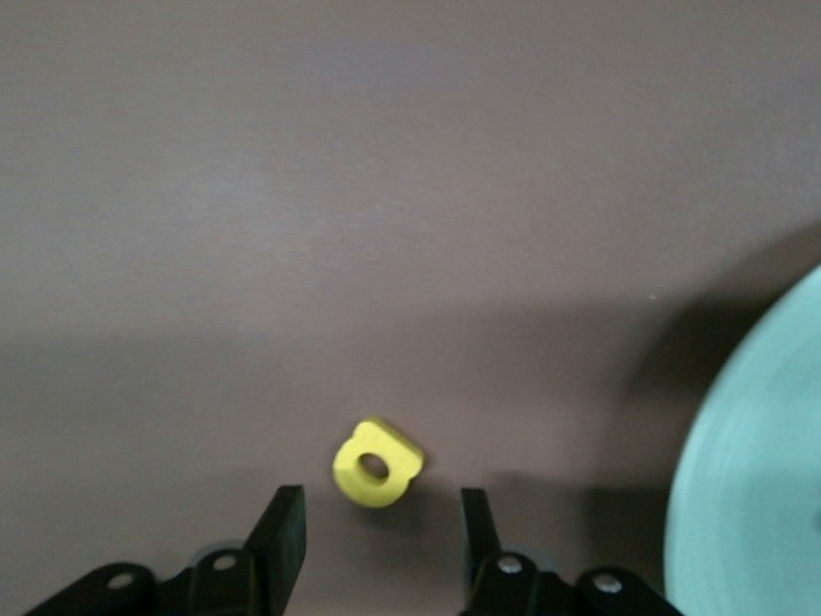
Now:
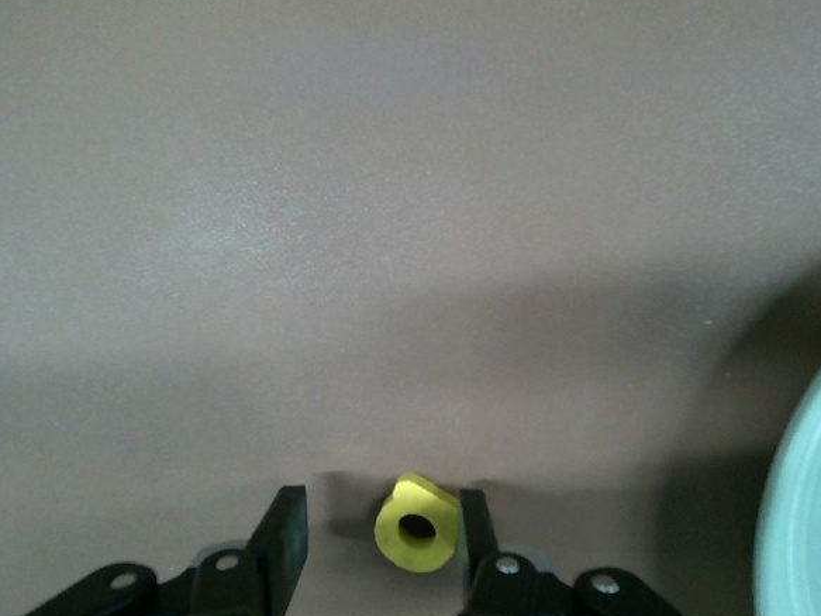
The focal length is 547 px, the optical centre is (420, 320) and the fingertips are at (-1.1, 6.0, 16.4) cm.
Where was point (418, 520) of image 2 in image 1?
[374, 458]
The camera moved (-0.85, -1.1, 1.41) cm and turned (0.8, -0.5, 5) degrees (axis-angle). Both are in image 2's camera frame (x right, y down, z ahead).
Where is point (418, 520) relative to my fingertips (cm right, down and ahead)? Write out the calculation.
Same point in image 1: (374, 458)
Lens distortion: small
With the camera's turn undone = (374, 458) rotated by (-0.8, 0.5, -5) degrees = (391, 469)
Shift in y = 469 - 520 = -51 px
Pixels from centre = 469 - 320 = 149 px
Depth = (focal length · move down - pixels from centre · move ahead) / shift = (547 · (-1.1) - 149 · 1.41) / (-51) = (-601.7 - 210.09) / (-51) = -811.79 / (-51) = 15.9 cm
Right of the camera = (x - centre x) · depth / focal length = (418 - 420) · 15.9 / 547 = -0.1 cm
Down from the camera = (y - centre y) · depth / focal length = (520 - 320) · 15.9 / 547 = 5.8 cm
From the fingertips = (right, down, depth) - fingertips = (-0.1, 5.8, 15.9) - (-1.1, 6.0, 16.4) = (1.0, -0.2, -0.5) cm
Between the fingers? yes
